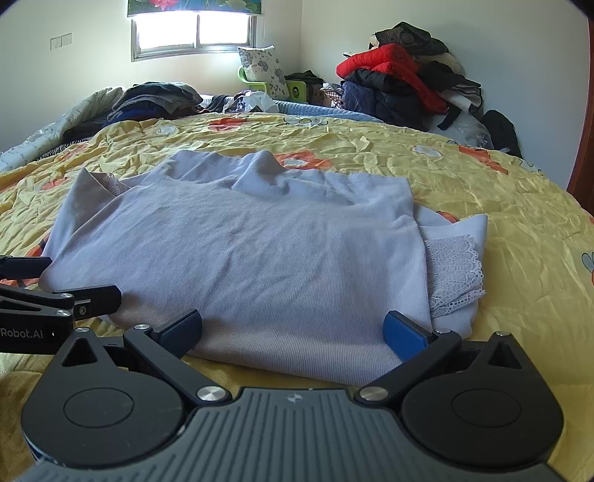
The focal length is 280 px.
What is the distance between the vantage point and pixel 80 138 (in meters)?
0.75

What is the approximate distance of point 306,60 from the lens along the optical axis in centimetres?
236.0

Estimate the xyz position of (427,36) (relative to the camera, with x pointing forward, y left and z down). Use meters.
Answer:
(1.139, -0.801, -1.264)

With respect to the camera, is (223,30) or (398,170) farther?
(223,30)

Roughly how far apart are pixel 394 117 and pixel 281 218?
1.36 meters

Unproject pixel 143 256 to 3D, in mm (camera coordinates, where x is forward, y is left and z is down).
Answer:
(183, 109, 6)

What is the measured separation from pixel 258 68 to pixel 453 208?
84.15 inches

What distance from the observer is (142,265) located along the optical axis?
175 mm

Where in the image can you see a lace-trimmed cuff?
(453, 271)

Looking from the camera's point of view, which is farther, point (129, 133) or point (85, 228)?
point (129, 133)

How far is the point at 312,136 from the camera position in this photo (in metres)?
0.51

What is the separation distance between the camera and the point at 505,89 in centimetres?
120.9

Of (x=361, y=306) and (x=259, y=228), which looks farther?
(x=259, y=228)

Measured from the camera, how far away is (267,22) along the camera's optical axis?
1.98 metres

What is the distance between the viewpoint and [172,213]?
230mm

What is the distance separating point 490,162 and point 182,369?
64.0 cm

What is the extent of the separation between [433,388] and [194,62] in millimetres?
2529

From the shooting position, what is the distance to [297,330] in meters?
0.14
